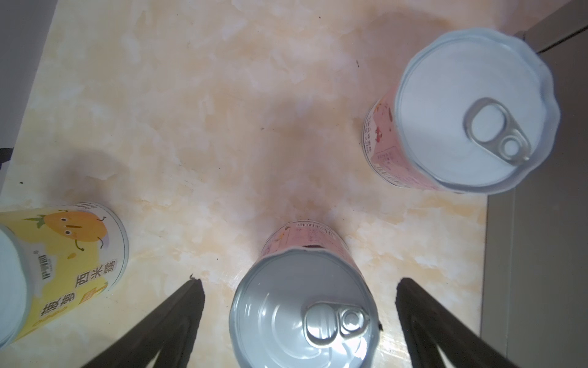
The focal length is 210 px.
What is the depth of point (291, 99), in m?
0.16
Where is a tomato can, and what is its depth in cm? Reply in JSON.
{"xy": [303, 318], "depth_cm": 10.4}
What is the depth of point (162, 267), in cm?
16.9
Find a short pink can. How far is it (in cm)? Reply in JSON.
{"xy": [460, 129], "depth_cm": 10.1}
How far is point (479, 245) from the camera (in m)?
0.16
